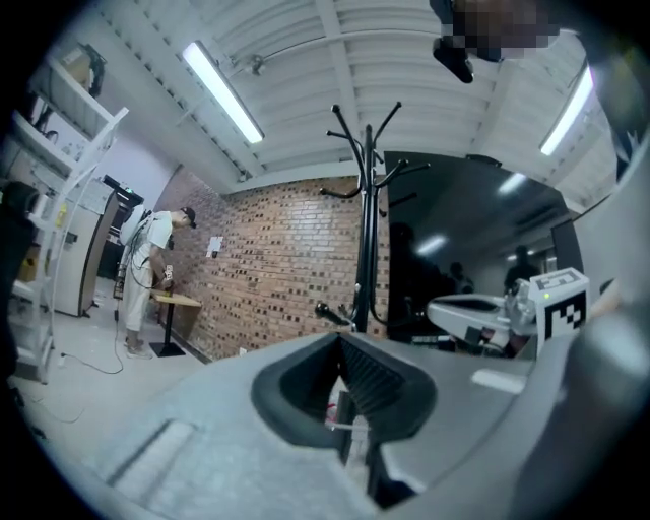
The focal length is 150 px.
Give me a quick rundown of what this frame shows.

A fisheye view of a room with a black coat rack in front of a brick wall and a large dark screen, a person in white and a dark cap standing by a small table on the left, and white shelving at the far left.

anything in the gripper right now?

No, nothing visible

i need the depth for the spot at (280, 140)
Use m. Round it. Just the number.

1.6

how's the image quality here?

Bright overhead lights, strong fisheye distortion, dark corners, a bit soft

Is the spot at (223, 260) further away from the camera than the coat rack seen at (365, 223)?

yep

